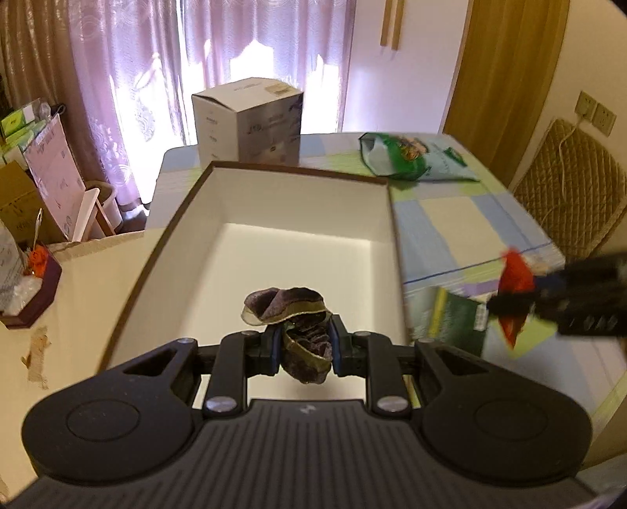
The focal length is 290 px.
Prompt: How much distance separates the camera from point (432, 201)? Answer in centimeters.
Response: 53.8 centimeters.

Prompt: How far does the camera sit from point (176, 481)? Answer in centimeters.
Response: 3.5 centimeters.

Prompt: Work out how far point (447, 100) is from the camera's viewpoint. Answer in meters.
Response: 0.706 meters.

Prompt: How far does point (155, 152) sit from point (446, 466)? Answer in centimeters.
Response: 168.4 centimeters.

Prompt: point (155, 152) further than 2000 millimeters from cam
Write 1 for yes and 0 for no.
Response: 0

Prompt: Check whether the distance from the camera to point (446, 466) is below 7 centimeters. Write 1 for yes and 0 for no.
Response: 1

